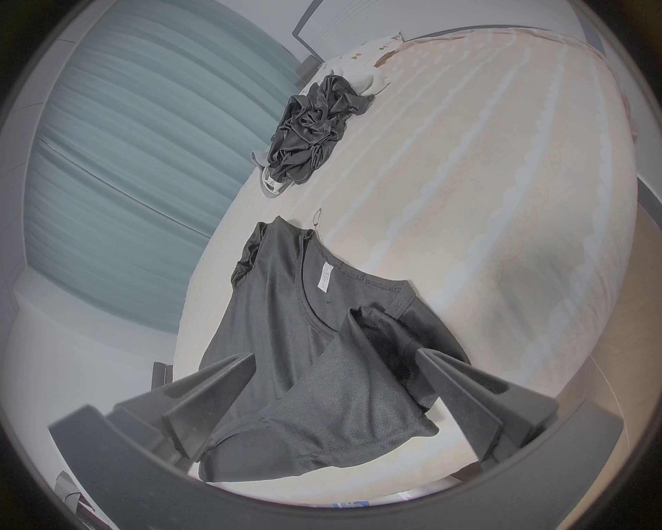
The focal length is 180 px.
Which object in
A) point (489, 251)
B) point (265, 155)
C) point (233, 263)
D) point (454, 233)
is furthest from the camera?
point (233, 263)

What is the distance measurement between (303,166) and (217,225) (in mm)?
1523

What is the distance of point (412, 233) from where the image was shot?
0.158m

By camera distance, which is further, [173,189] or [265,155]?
[173,189]

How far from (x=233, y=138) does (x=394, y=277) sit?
165.9cm

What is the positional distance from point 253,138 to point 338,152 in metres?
1.363

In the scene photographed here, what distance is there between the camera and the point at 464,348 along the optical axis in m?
0.096

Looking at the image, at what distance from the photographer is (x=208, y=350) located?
0.376 meters

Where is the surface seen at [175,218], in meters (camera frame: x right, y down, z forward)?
(-1.405, -0.421, 1.268)

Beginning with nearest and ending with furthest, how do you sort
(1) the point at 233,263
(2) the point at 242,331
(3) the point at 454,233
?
(3) the point at 454,233
(2) the point at 242,331
(1) the point at 233,263

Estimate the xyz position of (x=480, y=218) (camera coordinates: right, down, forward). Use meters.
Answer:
(0.123, -0.039, 0.118)

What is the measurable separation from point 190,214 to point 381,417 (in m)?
1.869

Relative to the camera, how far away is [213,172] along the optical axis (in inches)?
48.03

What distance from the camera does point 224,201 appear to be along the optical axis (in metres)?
1.402

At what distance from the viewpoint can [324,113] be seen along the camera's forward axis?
1.127 feet

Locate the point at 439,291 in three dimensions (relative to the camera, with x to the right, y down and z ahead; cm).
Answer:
(8.3, 2.0, 12.3)

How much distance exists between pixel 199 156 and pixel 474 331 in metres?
1.789

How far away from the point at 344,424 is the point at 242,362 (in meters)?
0.113

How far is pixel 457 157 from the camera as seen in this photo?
0.486ft

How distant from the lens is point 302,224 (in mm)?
302

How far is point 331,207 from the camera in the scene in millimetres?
262

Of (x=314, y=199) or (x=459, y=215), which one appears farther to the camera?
(x=314, y=199)

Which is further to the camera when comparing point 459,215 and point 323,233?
point 323,233
